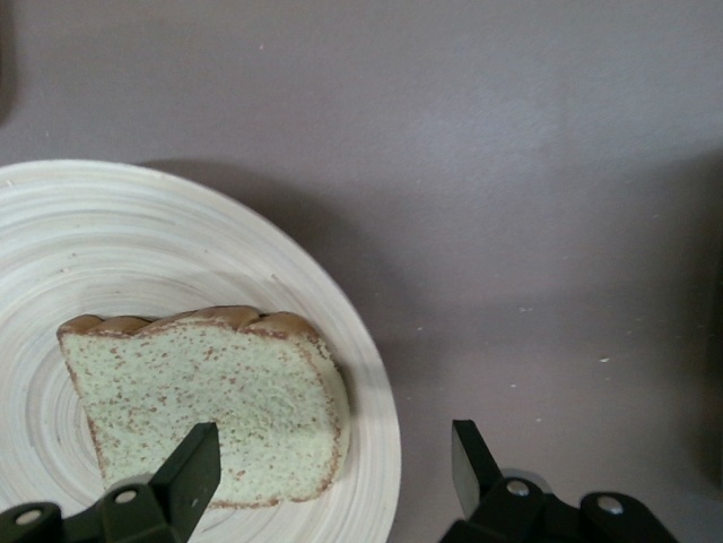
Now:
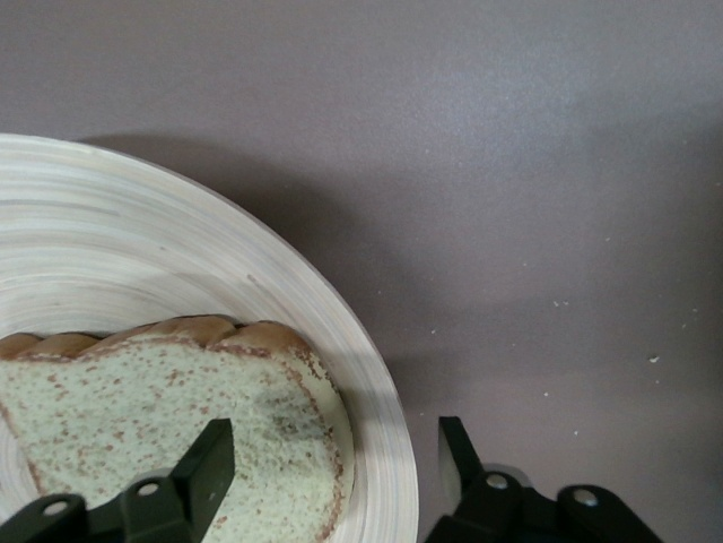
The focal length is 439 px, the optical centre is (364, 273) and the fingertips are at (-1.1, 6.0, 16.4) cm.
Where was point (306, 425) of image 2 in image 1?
[313, 395]
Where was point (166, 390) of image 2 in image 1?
[203, 364]
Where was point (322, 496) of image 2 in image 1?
[323, 454]
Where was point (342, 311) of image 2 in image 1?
[346, 306]
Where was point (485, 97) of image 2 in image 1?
[466, 140]
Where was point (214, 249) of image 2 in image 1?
[246, 253]
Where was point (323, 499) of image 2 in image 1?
[324, 457]
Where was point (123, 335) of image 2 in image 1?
[171, 318]
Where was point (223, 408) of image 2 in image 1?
[247, 380]
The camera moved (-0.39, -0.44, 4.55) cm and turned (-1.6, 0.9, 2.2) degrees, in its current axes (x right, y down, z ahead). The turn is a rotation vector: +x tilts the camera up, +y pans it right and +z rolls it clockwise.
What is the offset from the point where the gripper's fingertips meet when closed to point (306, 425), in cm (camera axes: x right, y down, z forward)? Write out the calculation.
Match in image 1: (313, 395)
Lens distortion: small
Without the rotation = (313, 395) rotated by (1.6, -0.9, -2.2) degrees = (311, 384)
Disparity in y = 384 - 425 = -41 px
Pixels from centre = 384 - 273 = 111 px
Depth = (focal length * move down - pixels from centre * move ahead) / disparity = (439 * (-0.44) - 111 * 4.55) / (-41) = (-193.16 - 505.05) / (-41) = -698.21 / (-41) = 17.0 cm
Right of the camera = (x - centre x) * depth / focal length = (306 - 364) * 17.0 / 439 = -2.2 cm
Down from the camera = (y - centre y) * depth / focal length = (425 - 273) * 17.0 / 439 = 5.9 cm
From the fingertips = (right, down, depth) - fingertips = (-2.2, 5.9, 17.0) - (-1.1, 6.0, 16.4) = (-1.1, -0.1, 0.6) cm
Between the fingers? maybe
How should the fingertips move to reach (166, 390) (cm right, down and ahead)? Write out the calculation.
Match in image 1: (203, 364)
Lens distortion: small
Without the rotation = (203, 364) rotated by (1.6, -0.9, -2.2) degrees = (199, 358)
Disparity in x = 199 - 166 = 33 px
Pixels from centre = 199 - 364 = -165 px
Depth = (focal length * move right - pixels from centre * move ahead) / disparity = (439 * (-0.39) - (-165) * 4.55) / 33 = (-171.21 - (-750.75)) / 33 = 579.54 / 33 = 17.6 cm
Right of the camera = (x - centre x) * depth / focal length = (166 - 364) * 17.6 / 439 = -7.9 cm
Down from the camera = (y - centre y) * depth / focal length = (390 - 273) * 17.6 / 439 = 4.7 cm
From the fingertips = (right, down, depth) - fingertips = (-7.9, 4.7, 17.6) - (-1.1, 6.0, 16.4) = (-6.8, -1.3, 1.2) cm
Between the fingers? no
